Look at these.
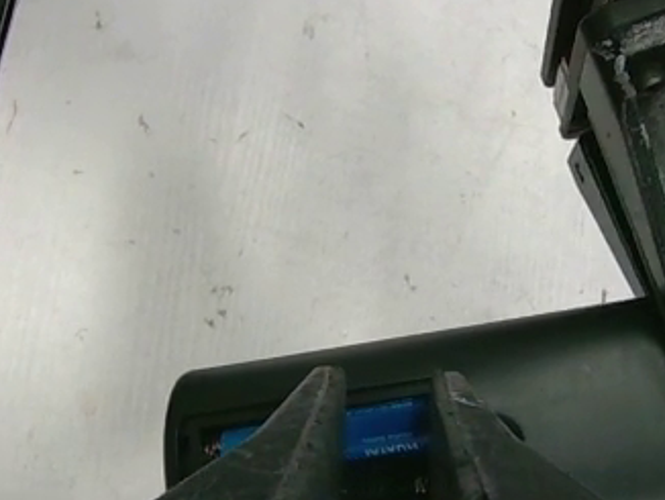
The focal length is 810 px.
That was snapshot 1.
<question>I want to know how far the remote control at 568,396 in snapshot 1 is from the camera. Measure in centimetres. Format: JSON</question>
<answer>{"answer_cm": 14.7}</answer>
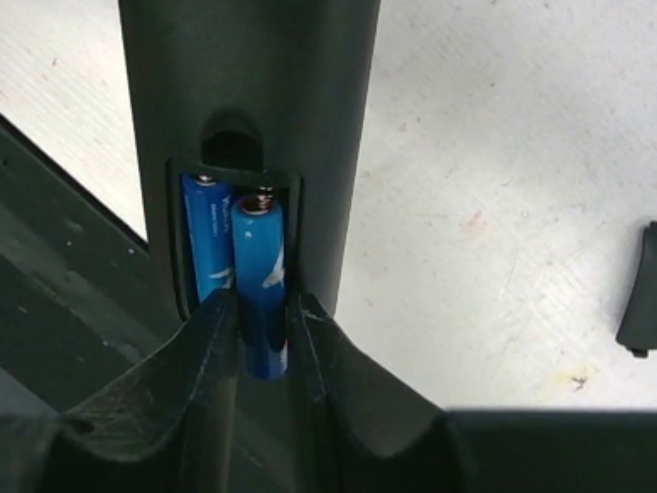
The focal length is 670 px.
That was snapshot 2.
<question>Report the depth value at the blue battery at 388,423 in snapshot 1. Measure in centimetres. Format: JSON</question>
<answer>{"answer_cm": 14.8}</answer>
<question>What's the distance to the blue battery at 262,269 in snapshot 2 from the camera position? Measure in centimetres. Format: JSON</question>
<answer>{"answer_cm": 13.8}</answer>
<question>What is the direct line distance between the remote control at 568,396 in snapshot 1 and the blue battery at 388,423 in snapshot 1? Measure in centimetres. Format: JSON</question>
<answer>{"answer_cm": 3.4}</answer>
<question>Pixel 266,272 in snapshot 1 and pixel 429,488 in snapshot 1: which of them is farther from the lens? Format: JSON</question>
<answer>{"answer": "pixel 266,272 in snapshot 1"}</answer>
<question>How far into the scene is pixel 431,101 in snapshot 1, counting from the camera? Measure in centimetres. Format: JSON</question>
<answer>{"answer_cm": 45.4}</answer>
